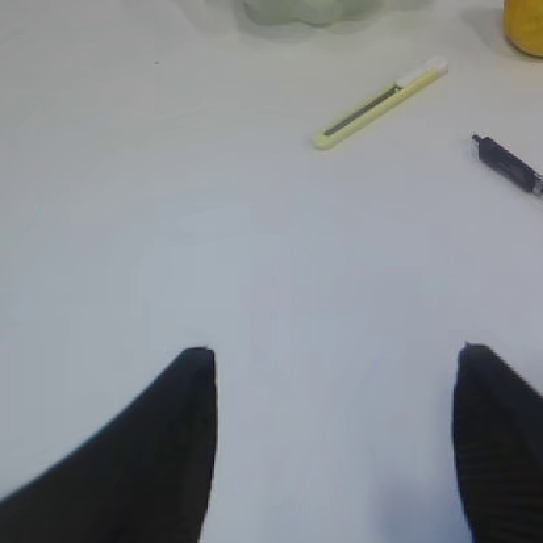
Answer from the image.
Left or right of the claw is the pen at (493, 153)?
Right.
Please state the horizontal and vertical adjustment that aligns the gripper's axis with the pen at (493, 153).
Right by 4.4 inches, down by 1.6 inches.
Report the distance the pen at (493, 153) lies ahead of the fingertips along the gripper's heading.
About 12.8 inches.
